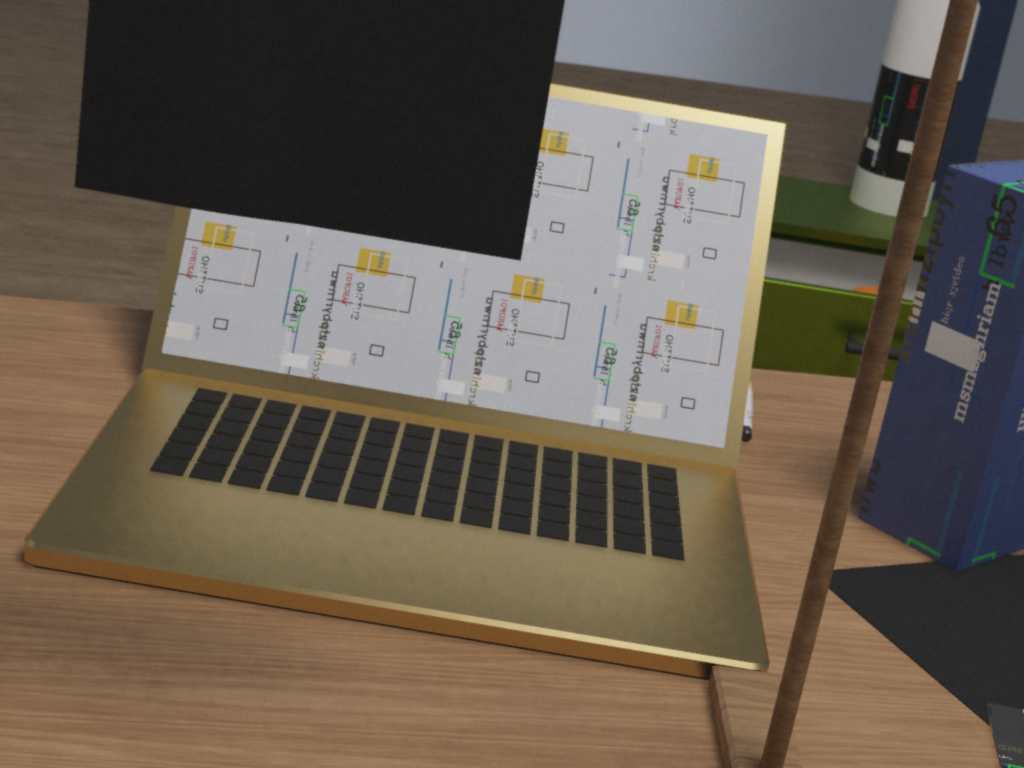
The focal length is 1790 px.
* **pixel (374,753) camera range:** 69.5 cm
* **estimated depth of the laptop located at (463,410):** 99.1 cm
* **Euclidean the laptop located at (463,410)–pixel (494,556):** 16.4 cm
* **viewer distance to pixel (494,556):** 84.3 cm
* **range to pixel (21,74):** 409.5 cm
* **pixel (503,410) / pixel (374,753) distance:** 32.7 cm
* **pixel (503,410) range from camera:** 99.2 cm
